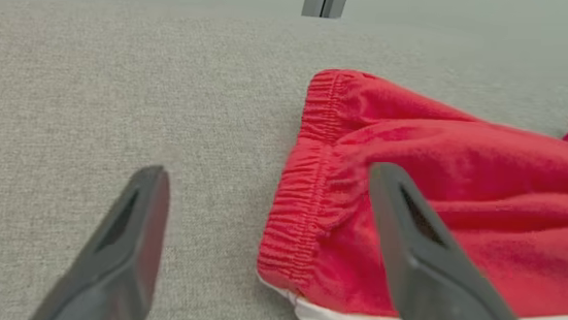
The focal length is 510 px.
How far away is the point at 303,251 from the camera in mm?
172

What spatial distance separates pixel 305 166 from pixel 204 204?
5.3cm

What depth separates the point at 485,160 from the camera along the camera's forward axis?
0.185 m

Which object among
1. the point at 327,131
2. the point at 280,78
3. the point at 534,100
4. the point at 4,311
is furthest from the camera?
the point at 534,100

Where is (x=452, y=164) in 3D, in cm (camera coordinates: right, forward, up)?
(6.0, 18.2, -0.2)

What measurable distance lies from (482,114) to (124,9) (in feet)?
0.867

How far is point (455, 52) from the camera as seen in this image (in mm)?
415

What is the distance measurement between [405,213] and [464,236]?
109 mm

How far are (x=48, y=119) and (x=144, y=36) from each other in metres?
0.112

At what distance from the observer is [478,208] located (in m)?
0.184

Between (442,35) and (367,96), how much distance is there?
24.8 cm

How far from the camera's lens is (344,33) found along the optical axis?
40.9 cm

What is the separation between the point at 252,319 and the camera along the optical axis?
0.182 meters

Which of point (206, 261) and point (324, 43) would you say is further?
point (324, 43)

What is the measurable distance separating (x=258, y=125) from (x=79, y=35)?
0.462ft

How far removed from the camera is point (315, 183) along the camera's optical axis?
183 mm

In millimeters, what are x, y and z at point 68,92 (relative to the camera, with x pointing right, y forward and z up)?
(-112, 262, 35)

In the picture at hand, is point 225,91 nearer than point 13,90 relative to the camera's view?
No

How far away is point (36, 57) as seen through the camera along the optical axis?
0.936ft

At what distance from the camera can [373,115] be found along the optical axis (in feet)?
0.778

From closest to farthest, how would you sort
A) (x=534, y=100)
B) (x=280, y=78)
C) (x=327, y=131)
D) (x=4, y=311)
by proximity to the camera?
1. (x=4, y=311)
2. (x=327, y=131)
3. (x=280, y=78)
4. (x=534, y=100)

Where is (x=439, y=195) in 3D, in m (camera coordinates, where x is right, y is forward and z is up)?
(0.057, 0.185, -0.013)

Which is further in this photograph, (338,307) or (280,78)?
(280,78)
